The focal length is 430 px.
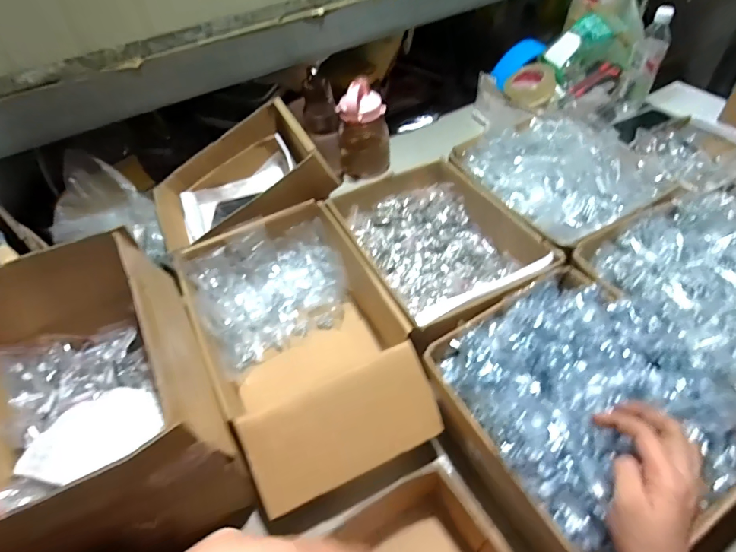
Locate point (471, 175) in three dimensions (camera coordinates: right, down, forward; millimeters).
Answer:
(188, -183, 788)

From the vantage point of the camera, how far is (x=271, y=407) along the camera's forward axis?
0.504 metres

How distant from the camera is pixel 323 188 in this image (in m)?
0.755

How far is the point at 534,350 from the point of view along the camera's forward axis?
0.524 metres

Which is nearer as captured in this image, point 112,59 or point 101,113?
point 112,59

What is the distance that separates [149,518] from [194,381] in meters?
0.152

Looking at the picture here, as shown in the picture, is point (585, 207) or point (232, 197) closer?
point (585, 207)

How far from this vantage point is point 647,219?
663 millimetres

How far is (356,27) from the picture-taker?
2.690ft

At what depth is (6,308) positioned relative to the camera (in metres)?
0.549

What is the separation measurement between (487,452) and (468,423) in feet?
0.114

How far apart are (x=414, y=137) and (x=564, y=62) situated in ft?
1.223

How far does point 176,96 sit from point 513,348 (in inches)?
29.77

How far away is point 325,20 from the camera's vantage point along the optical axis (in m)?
0.782

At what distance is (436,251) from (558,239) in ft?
0.676

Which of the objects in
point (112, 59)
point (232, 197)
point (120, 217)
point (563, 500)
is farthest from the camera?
point (232, 197)

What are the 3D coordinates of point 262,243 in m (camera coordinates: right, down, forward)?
(-0.177, -0.054, 0.725)

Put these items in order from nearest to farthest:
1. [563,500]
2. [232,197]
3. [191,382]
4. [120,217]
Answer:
[563,500] → [191,382] → [120,217] → [232,197]

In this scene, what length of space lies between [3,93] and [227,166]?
1.119 ft

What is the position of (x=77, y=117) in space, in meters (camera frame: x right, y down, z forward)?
(-0.519, -0.283, 0.773)

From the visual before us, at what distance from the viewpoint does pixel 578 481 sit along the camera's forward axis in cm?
41.9

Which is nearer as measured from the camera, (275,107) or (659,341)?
(659,341)

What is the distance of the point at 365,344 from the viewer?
0.688 meters
